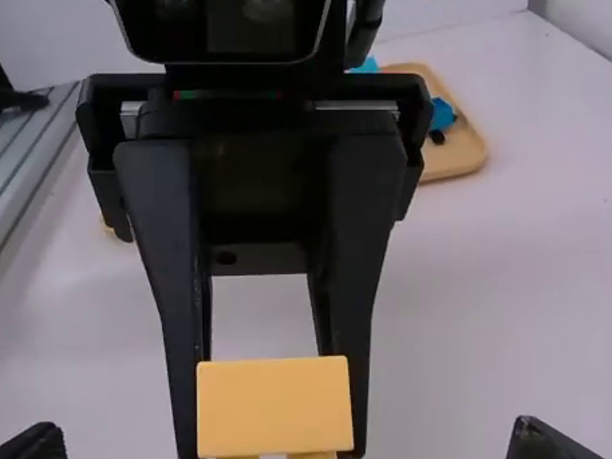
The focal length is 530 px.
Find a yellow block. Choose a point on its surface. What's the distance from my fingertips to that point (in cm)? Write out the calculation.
Where the fingertips would meet: pixel (285, 448), depth ≈ 9.5 cm
Yellow block: pixel (276, 406), depth ≈ 10.9 cm
Forward = object depth − fingertip depth = 10.9 − 9.5 = 1.4 cm
Right of the fingertips ≈ -0.2 cm
Down from the fingertips ≈ -0.4 cm
Distance = √(forward² + right² + down²) = √(1.4² + (-0.2)² + (-0.4)²) = 1.5 cm
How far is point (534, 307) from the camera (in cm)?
34.7
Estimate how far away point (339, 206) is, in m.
0.13
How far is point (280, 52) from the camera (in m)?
0.12
